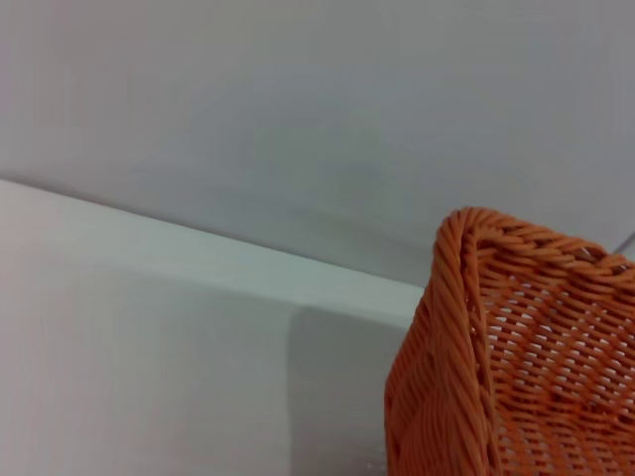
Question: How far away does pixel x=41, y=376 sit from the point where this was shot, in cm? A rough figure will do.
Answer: around 25 centimeters

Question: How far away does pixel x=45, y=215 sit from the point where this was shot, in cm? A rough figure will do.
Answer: around 31 centimeters

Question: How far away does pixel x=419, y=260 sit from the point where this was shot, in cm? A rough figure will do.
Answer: around 38 centimeters

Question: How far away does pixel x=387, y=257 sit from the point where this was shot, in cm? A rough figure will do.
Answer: around 38 centimeters

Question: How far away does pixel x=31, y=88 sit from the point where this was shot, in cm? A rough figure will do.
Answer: around 28 centimeters

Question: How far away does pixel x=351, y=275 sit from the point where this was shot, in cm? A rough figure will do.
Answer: around 38 centimeters

